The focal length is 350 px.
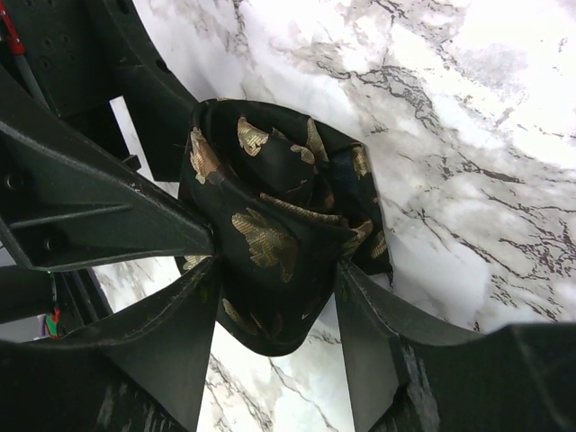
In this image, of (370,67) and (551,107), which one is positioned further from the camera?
(370,67)

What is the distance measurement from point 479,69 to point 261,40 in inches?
4.57

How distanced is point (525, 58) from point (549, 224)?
0.06 meters

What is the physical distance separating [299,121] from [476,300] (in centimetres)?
10.5

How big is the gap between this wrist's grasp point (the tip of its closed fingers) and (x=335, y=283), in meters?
0.03

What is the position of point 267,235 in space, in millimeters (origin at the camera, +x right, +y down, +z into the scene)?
(-8, 6, 127)

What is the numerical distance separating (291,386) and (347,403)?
0.04 m

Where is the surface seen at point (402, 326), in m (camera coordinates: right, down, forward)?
(0.024, 0.023, 0.076)

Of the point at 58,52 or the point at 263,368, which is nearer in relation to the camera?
the point at 58,52

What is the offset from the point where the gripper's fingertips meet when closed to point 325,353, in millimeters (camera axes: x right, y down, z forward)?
(24, 50, 32)

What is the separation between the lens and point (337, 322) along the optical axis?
0.576 ft

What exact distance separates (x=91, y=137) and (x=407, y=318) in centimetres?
18.2

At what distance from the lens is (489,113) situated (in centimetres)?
12.7

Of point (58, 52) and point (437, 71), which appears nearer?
point (437, 71)

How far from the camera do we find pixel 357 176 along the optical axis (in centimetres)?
15.5

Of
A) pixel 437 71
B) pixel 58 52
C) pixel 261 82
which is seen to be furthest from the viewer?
pixel 261 82

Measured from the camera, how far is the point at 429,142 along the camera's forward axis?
0.14 meters

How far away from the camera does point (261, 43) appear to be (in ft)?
0.64

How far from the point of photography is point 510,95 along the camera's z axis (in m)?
0.12

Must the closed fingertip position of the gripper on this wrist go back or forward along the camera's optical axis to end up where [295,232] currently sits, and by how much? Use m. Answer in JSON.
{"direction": "back", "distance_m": 0.024}

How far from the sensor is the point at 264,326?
0.467 ft

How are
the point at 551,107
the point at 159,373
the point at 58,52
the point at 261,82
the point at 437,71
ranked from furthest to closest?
1. the point at 261,82
2. the point at 58,52
3. the point at 437,71
4. the point at 551,107
5. the point at 159,373

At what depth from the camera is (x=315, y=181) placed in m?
0.15

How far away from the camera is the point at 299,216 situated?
0.12m

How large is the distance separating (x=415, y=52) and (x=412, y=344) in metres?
0.13

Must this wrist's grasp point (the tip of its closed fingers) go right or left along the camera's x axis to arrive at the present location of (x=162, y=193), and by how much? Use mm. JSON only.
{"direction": "left", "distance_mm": 43}

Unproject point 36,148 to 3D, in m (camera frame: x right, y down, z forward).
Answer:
(-0.089, -0.024, 0.122)
